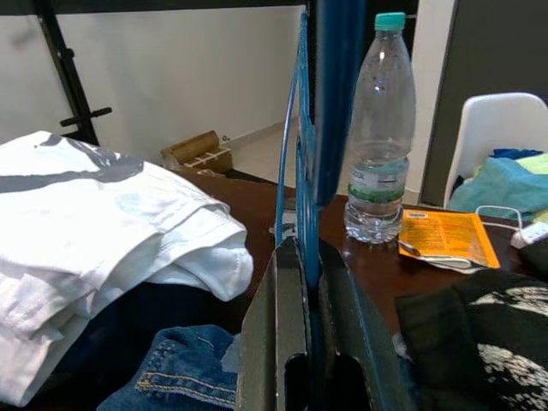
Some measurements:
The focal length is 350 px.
Depth of the spot at (446, 271) minus depth of the spot at (74, 340)? [cm]

16.1 cm behind.

Checking: how far is the spot at (133, 203) from my camera right now? [cm]

Its depth is about 31.9 cm.

I want to know how far the spot at (527, 192) is from the spot at (446, 271). [cm]

I'd say 54.2 cm.

Find the depth of the spot at (395, 200). [cm]

The depth is 44.8 cm.

Compute the norm of the vector from the spot at (74, 340) to the spot at (133, 203). [cm]

About 12.1 cm.

Which one is more in the foreground, the spot at (527, 192) or the spot at (35, 258)?

The spot at (35, 258) is in front.

What distance is the spot at (413, 129) from the camera at? [cm]

About 41.2 cm from the camera.

Taking depth into account, what's the distance between the spot at (413, 129) and the spot at (35, 258)? [cm]

approx 39.9 cm

